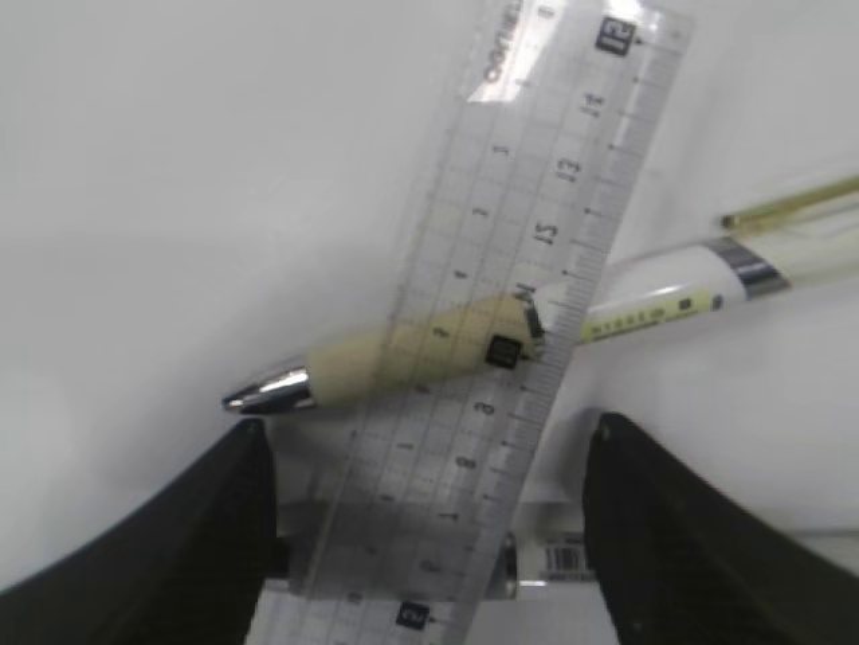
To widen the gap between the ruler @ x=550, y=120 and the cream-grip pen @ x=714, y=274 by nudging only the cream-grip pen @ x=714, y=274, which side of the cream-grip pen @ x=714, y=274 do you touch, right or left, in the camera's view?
left
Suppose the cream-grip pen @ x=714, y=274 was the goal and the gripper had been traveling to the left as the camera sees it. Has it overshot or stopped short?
overshot
